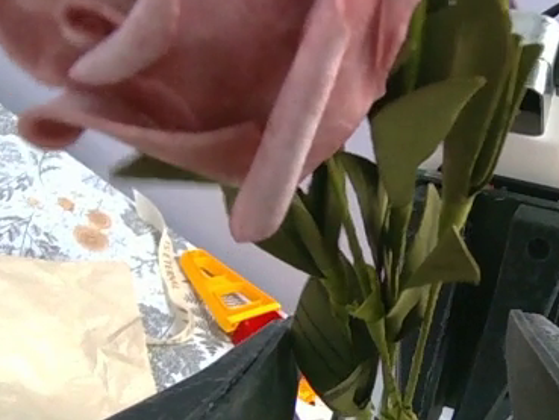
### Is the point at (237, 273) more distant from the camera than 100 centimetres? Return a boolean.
False

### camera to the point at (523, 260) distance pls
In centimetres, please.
The point at (523, 260) sits about 19.6 centimetres away.

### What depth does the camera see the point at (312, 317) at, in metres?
0.140 metres, roughly.

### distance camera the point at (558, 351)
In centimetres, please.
I'd say 10.4 centimetres.

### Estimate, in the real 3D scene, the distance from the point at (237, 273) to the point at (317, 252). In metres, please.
Around 0.743 metres, point to point.

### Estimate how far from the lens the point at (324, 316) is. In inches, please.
It's about 5.4 inches away.

